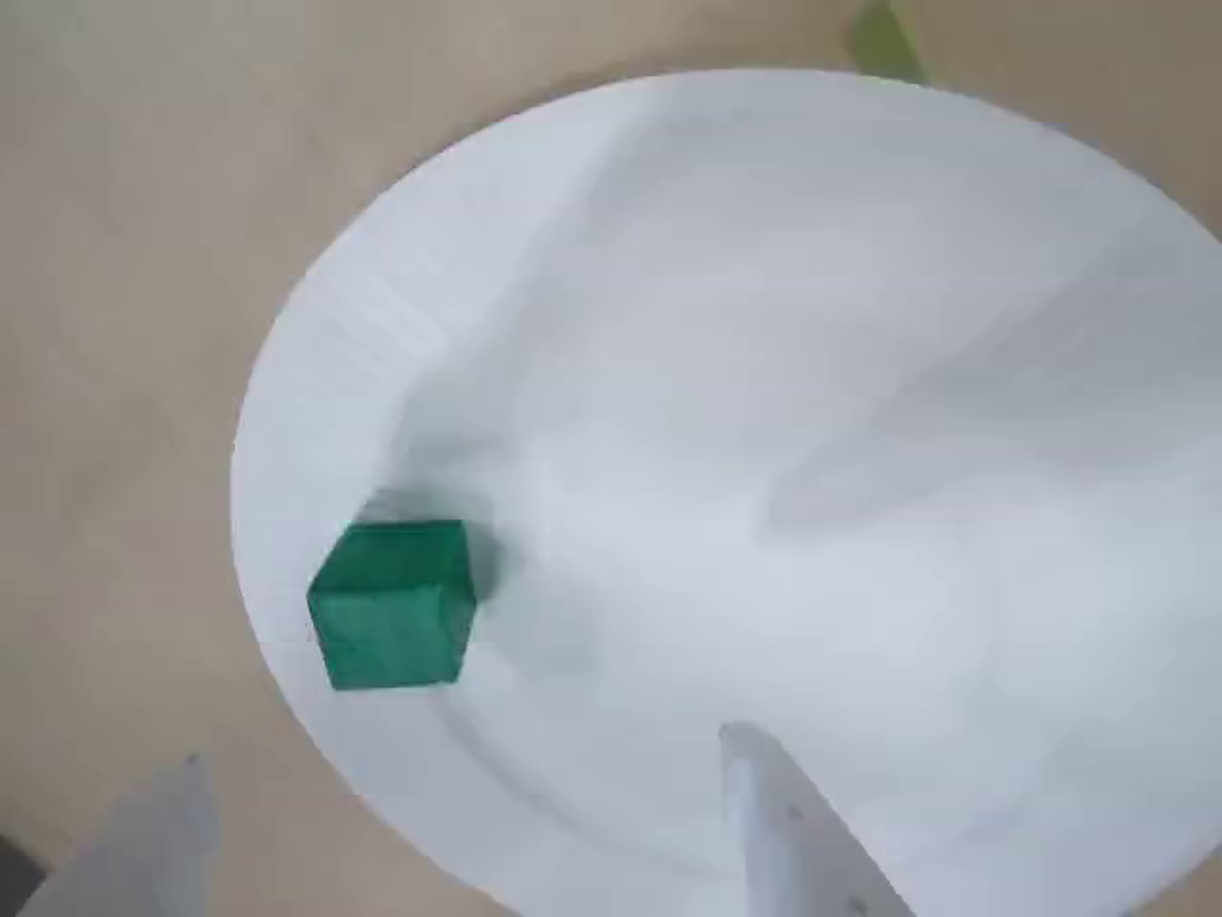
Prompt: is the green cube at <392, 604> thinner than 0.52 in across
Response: No.

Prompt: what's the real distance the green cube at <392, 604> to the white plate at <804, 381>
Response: Best guess: 0.065 m.

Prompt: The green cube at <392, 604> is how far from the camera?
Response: Looks like 0.095 m.

